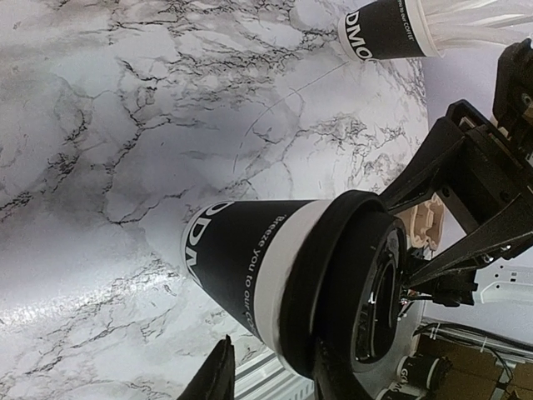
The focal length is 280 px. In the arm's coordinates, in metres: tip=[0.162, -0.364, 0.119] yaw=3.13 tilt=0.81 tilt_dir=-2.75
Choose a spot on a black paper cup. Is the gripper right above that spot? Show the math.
Black paper cup: pixel (387, 29)
Going straight down, the gripper lands at: (274, 352)
Gap right in the picture ≈ 0.205 m
Gap up in the picture ≈ 0.207 m
Picture right, in the arm's axes = (cos(yaw), sin(yaw)) = (cos(3.13), sin(3.13)) = (-1.000, 0.012)
Picture up, in the arm's axes = (-sin(yaw), cos(yaw)) = (-0.012, -1.000)
Move = gap right * picture right + gap up * picture up = 0.205 * (-1.000, 0.012) + 0.207 * (-0.012, -1.000) = (-0.207, -0.205) m
New position = tip + move = (0.162, -0.364) + (-0.207, -0.205) = (-0.045, -0.569) m
Length of the move = sqrt((-0.207)^2 + (-0.205)^2) = 0.291 m
Lined up (within 0.02 m)? 0.291 >= 0.02, so no
